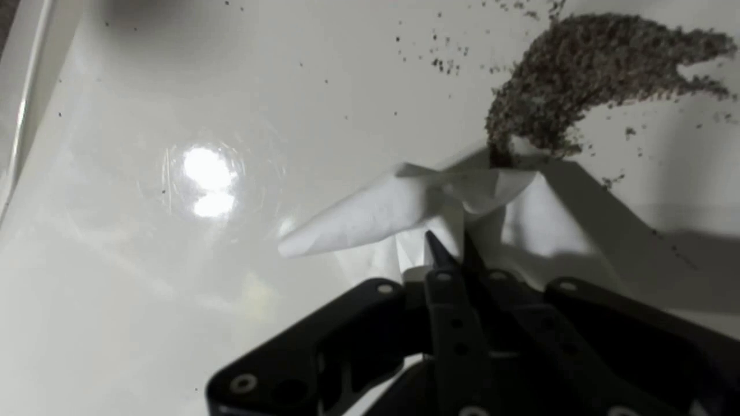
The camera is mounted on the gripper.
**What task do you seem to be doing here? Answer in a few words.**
Wiping up spilled granules

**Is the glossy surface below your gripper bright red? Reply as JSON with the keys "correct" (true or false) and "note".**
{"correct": false, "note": "The glossy surface is white or off-white, not bright red."}

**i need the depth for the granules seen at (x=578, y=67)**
15.1 centimeters

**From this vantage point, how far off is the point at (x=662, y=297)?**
16.0 centimeters

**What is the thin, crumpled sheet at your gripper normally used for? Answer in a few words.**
Wiping or cleaning up

